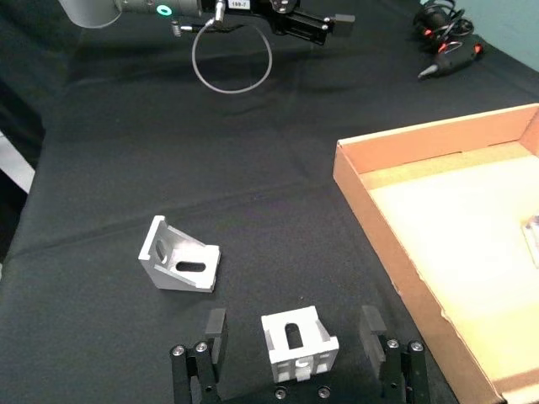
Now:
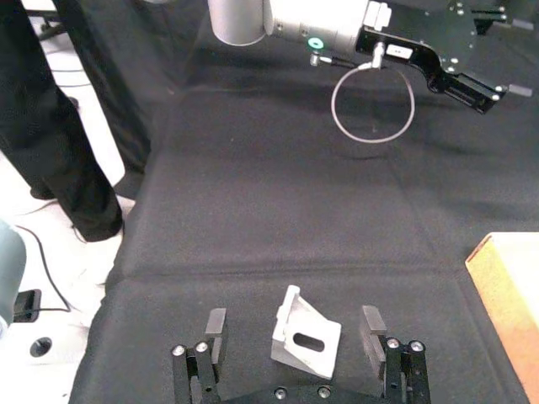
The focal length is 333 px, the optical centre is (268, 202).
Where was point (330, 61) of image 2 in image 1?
[190, 28]
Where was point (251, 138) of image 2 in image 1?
[136, 116]
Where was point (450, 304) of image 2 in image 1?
[321, 211]
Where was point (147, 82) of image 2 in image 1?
[49, 97]
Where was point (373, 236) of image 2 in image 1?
[252, 173]
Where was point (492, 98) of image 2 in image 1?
[322, 28]
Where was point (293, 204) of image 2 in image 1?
[178, 163]
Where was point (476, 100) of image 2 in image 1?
[312, 34]
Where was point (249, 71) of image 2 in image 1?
[133, 59]
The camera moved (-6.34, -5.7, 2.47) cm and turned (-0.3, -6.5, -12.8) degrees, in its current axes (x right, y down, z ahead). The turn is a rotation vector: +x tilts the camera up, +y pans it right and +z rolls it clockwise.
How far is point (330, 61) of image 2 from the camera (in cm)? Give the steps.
Same point in image 1: (190, 28)
Lens distortion: small
With the camera's turn undone = (190, 28) rotated by (0.3, 6.5, 12.8) degrees = (268, 19)
Shift in x = 268 − 330 = -62 px
Pixels from centre = 268 − 268 = 0 px
Depth = (focal length × move right − pixels from centre × move ahead) ÷ shift = (333 × (-6.34) − 0 × 2.47) ÷ (-62) = (-2111.22 − 0) ÷ (-62) = -2111.22 ÷ (-62) = 34.1 cm
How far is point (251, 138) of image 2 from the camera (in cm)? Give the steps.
Same point in image 1: (136, 116)
Lens distortion: small
With the camera's turn undone = (136, 116) rotated by (0.3, 6.5, 12.8) degrees = (199, 95)
Shift in x = 199 − 251 = -52 px
Pixels from centre = 199 − 268 = -69 px
Depth = (focal length × move right − pixels from centre × move ahead) ÷ shift = (333 × (-6.34) − (-69) × 2.47) ÷ (-52) = (-2111.22 − (-170.43)) ÷ (-52) = -1940.79 ÷ (-52) = 37.3 cm
